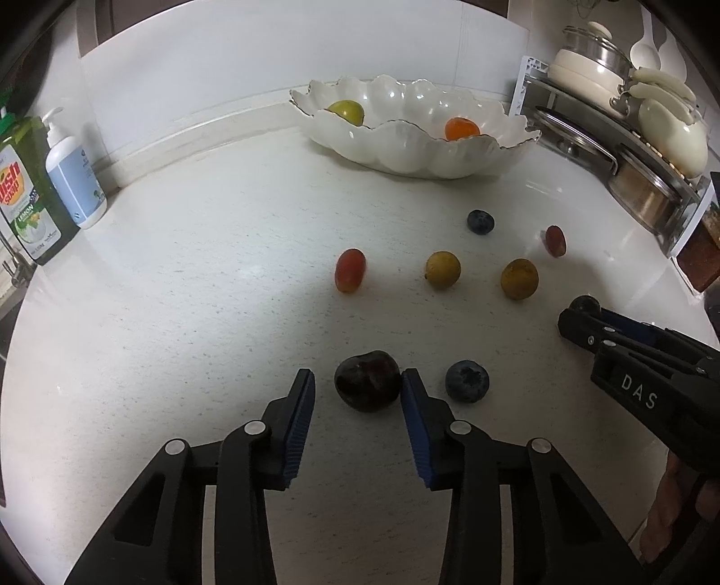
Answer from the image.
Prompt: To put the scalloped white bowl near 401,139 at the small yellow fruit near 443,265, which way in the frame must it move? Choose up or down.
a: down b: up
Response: a: down

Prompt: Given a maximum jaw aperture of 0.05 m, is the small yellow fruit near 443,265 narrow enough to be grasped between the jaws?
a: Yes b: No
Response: a: Yes

